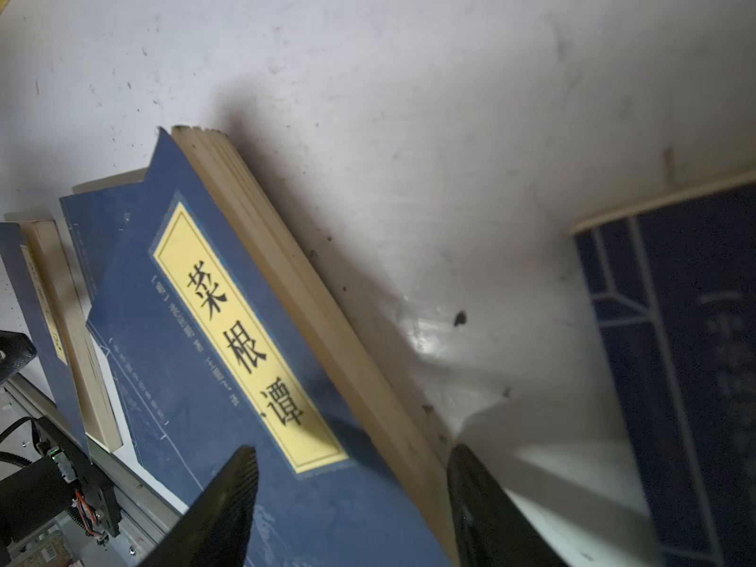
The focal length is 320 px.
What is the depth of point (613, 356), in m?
0.067
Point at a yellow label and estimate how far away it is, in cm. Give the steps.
Pixel: (186, 258)
Edges: (166, 227), (323, 465)
Span in pixels = √((323 − 166)² + (465 − 227)²) = 285 px
True span ≈ 9.2 cm
Distance = focal length × true span / span in pixels = 320 × 9.2 / 285 = 10.3 cm
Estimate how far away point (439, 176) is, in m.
0.081
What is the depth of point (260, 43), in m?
0.097
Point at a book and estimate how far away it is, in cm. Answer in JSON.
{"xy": [697, 261], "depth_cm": 5.6}
